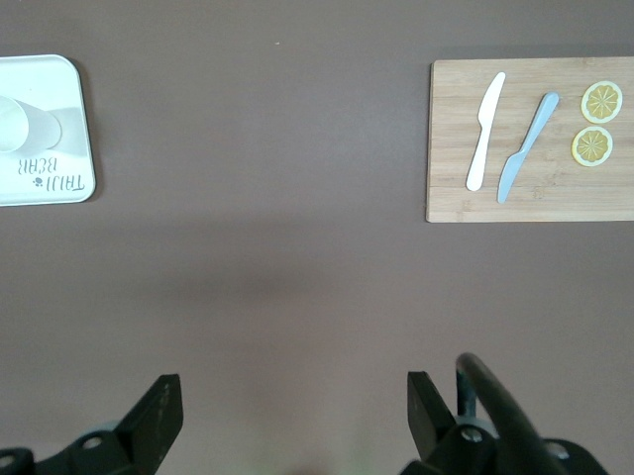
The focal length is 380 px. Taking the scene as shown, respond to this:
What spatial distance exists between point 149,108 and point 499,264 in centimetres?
60.6

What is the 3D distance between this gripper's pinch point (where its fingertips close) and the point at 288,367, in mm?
521

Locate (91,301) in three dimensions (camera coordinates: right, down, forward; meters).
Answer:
(-0.385, 0.105, 0.643)

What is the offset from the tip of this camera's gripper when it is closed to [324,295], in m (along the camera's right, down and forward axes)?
(0.019, 0.033, 0.469)

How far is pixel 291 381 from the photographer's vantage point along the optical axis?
0.662 metres

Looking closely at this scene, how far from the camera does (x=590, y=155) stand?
57.8 cm

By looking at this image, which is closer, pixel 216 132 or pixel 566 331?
pixel 216 132

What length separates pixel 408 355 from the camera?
648 mm

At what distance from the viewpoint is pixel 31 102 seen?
58.6 centimetres

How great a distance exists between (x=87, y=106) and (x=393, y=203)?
0.499 metres

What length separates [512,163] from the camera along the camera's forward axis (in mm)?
581

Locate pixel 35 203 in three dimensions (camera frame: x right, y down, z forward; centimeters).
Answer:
(-45.9, -5.8, 61.3)

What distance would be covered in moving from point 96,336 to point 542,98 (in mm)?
814

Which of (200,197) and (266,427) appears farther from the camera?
(266,427)

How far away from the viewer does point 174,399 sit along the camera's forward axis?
14.3 cm

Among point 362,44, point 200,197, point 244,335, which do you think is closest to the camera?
point 362,44

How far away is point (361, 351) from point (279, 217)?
0.265 meters

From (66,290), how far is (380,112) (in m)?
0.593

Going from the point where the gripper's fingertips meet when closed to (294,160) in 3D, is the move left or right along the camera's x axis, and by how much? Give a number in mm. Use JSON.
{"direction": "left", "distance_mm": 28}

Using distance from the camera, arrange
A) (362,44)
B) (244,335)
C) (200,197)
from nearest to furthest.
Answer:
(362,44) < (200,197) < (244,335)

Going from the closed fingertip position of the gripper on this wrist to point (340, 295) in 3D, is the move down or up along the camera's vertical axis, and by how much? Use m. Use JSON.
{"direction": "down", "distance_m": 0.033}

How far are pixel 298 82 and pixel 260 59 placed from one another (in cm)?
6.6

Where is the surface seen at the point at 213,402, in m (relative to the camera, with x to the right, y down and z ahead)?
(-0.187, 0.288, 0.671)

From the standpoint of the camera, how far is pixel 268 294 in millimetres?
635

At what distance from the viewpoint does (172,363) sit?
2.165 feet

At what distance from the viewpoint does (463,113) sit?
0.571 m

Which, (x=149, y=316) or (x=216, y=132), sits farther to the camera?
(x=149, y=316)
